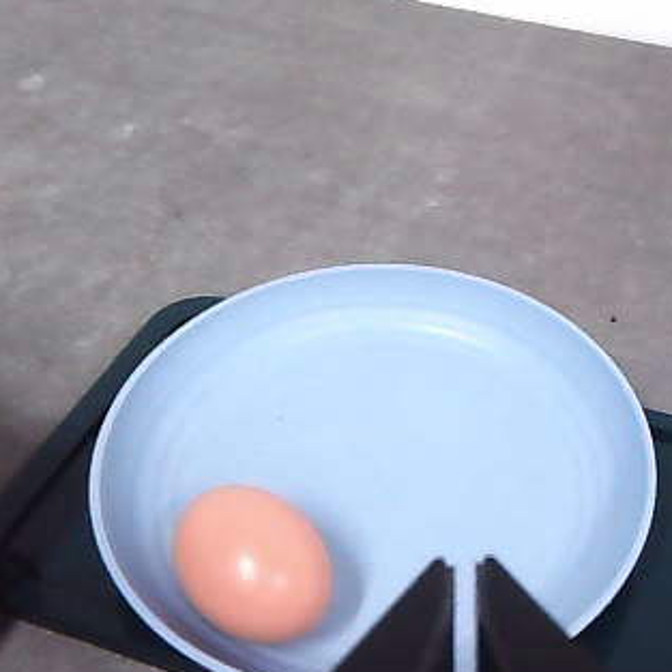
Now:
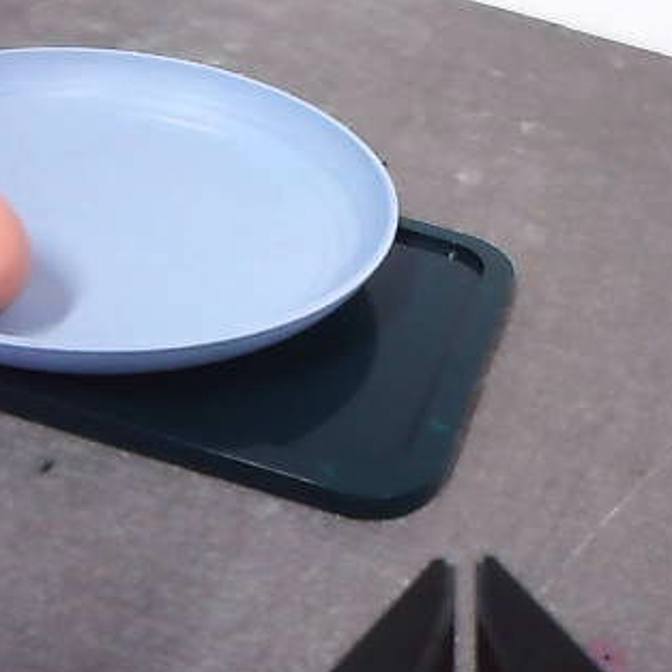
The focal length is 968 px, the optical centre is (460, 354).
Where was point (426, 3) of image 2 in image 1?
[621, 62]
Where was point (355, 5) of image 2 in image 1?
[551, 83]
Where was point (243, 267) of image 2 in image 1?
[508, 512]
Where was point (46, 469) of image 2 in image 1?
out of view
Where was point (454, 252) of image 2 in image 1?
out of view
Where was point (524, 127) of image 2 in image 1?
out of view
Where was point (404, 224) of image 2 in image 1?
[650, 420]
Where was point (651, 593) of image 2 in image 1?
out of view
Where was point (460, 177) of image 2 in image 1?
out of view
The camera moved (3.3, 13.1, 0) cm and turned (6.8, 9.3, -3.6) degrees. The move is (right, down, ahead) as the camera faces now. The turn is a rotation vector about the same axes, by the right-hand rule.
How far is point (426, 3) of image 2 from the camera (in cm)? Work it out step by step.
In image 1: (621, 62)
Lens distortion: small
Corrected for the turn = (621, 62) rotated by (-6.8, -9.3, 3.6) degrees = (474, 192)
Shift in y = 192 - 3 = 189 px
Pixels from centre = 192 - 354 = -162 px
Depth = (focal length × move down - pixels from centre × move ahead) / shift = (968 × 13.1 - (-162) × 0) / 189 = (12680.8 - 0) / 189 = 12680.8 / 189 = 67.1 cm
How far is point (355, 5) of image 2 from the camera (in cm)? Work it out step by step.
In image 1: (551, 83)
Lens distortion: small
Corrected for the turn = (551, 83) rotated by (-6.8, -9.3, 3.6) degrees = (406, 205)
Shift in y = 205 - 5 = 200 px
Pixels from centre = 205 - 354 = -149 px
Depth = (focal length × move down - pixels from centre × move ahead) / shift = (968 × 13.1 - (-149) × 0) / 200 = (12680.8 - 0) / 200 = 12680.8 / 200 = 63.4 cm
